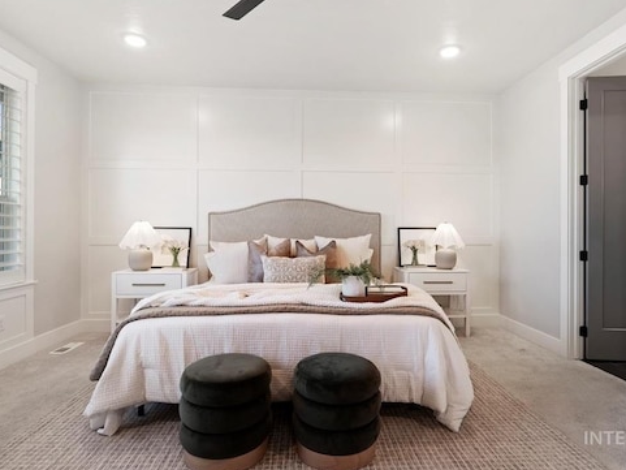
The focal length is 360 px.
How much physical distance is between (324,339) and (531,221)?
8.93 ft

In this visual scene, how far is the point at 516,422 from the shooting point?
6.74ft

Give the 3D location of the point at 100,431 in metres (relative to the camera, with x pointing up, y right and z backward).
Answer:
(-1.07, -1.15, -2.03)

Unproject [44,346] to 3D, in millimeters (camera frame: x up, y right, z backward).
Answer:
(-1033, -2469, -3478)

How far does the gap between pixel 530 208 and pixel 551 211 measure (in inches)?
12.5

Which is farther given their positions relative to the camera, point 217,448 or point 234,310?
point 234,310

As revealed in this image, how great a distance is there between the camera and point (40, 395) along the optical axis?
2.53 m

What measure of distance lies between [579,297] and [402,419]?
209 cm

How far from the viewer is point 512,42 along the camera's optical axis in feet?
9.81

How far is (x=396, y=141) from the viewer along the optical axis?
13.8 feet

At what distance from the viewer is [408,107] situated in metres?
4.18

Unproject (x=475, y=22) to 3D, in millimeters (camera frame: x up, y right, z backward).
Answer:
(1620, 1246, -2707)

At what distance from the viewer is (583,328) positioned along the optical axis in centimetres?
307

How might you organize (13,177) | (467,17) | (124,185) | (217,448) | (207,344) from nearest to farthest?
1. (217,448)
2. (207,344)
3. (467,17)
4. (13,177)
5. (124,185)

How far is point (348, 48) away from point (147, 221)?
271 cm

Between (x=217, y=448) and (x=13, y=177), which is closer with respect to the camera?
(x=217, y=448)

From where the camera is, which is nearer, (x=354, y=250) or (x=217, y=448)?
(x=217, y=448)

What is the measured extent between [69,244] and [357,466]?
364 centimetres

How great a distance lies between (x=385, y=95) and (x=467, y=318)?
2633 mm

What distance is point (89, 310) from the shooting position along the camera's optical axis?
13.3ft

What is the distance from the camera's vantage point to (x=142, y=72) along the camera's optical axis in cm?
374

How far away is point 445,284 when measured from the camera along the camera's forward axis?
3759mm

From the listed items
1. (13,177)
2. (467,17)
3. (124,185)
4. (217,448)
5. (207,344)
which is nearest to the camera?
(217,448)
